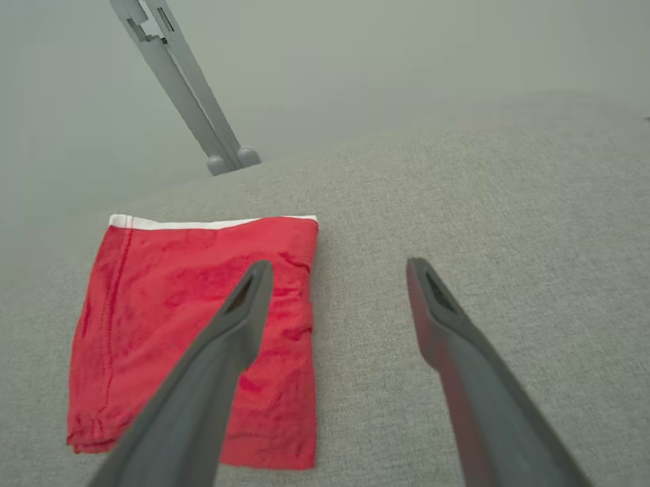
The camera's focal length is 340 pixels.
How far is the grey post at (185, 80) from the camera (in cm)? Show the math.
Actual size: about 7.8 cm
Edges: (165, 93), (201, 71)
Size in pixels = sqrt((201 - 165)^2 + (93 - 71)^2) = 42 px
Distance = focal length * actual size / size in pixels = 340 * 7.8 / 42 = 63.1 cm
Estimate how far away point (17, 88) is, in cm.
57.4
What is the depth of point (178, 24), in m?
0.523
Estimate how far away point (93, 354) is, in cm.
21.4
